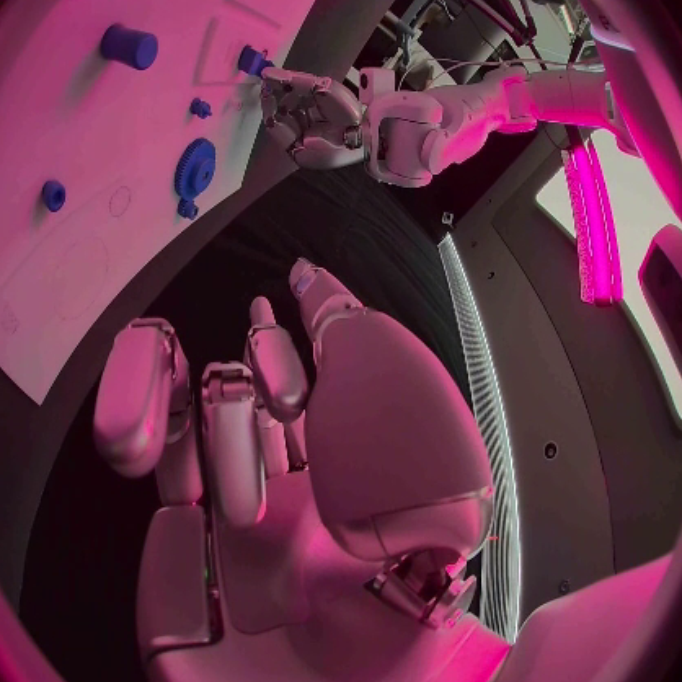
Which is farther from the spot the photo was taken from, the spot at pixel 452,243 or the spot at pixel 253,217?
the spot at pixel 452,243
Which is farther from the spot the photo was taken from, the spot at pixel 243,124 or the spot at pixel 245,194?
the spot at pixel 245,194
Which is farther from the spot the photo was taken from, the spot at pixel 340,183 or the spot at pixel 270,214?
the spot at pixel 340,183
